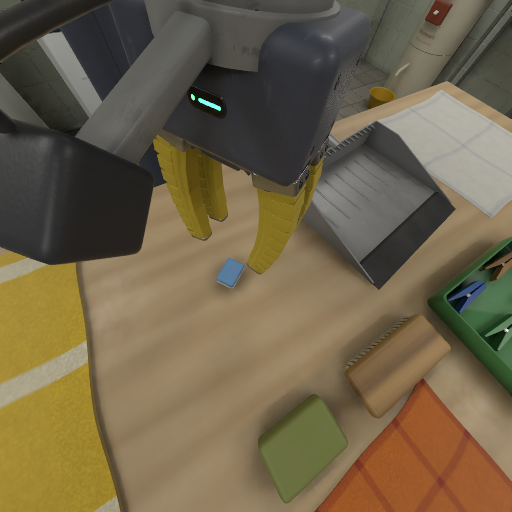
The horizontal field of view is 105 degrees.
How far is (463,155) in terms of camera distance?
1.391ft

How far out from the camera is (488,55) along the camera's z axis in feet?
5.196

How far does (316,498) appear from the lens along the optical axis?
7.56 inches

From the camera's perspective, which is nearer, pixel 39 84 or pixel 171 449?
pixel 171 449

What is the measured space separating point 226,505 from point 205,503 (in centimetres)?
2.0

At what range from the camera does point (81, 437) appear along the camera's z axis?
0.644ft

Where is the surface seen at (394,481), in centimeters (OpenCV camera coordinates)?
(14.0, 22.8, 19.9)

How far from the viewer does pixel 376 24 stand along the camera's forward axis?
6.837 feet

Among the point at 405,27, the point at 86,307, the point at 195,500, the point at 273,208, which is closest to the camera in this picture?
the point at 273,208

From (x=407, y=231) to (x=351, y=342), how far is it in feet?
0.691

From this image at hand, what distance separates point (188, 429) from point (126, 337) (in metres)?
0.125

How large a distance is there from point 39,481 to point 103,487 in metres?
0.060

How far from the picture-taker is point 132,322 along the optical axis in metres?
0.248

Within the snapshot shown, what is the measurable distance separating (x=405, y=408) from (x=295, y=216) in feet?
0.887

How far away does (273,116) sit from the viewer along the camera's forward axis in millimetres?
72

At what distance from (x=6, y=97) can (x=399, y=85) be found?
2.777m

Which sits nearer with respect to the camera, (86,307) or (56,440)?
(56,440)

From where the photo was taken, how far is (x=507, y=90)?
5.189ft

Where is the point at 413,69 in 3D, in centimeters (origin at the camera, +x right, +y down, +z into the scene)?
(133.8, -158.4, 167.2)

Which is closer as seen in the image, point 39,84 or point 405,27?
point 39,84

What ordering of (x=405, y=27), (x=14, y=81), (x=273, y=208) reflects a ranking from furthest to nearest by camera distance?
(x=405, y=27) → (x=14, y=81) → (x=273, y=208)

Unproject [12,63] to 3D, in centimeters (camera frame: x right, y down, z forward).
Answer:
(-142.7, -112.8, 115.4)

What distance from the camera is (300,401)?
224mm
